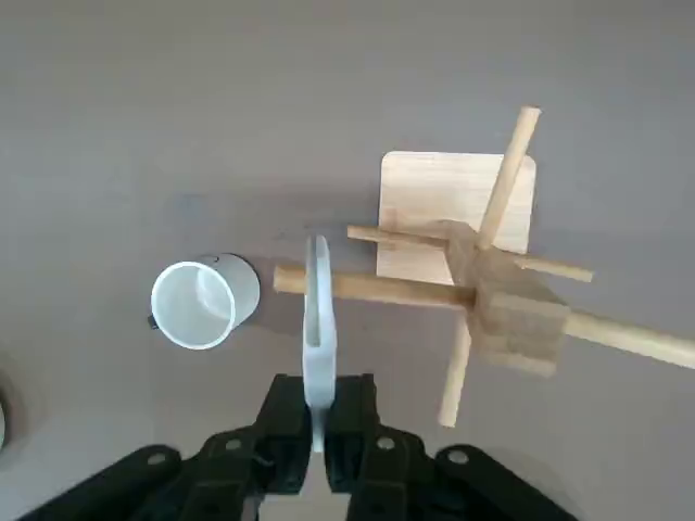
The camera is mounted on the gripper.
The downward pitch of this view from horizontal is 76°.
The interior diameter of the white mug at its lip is 0.09m.
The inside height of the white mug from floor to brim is 0.08m.
